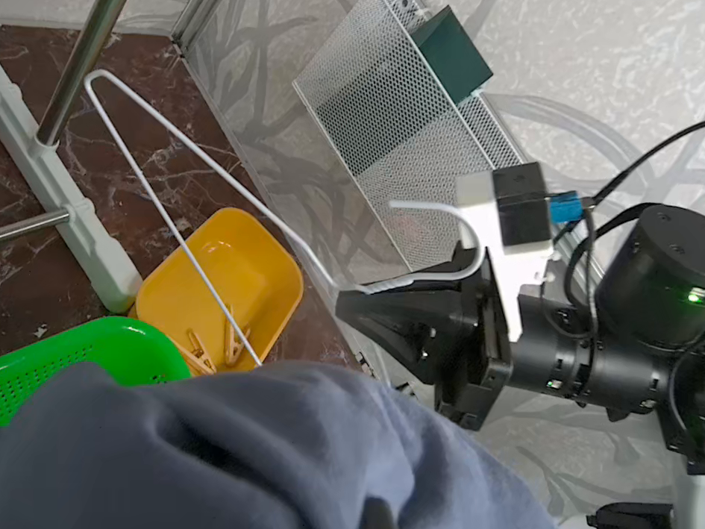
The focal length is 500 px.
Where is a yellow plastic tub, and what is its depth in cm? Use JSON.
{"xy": [251, 270], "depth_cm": 75.2}
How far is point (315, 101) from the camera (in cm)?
70.6
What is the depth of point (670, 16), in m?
0.562
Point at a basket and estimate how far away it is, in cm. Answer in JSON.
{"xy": [411, 139], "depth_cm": 66.5}
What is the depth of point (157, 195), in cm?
71.5
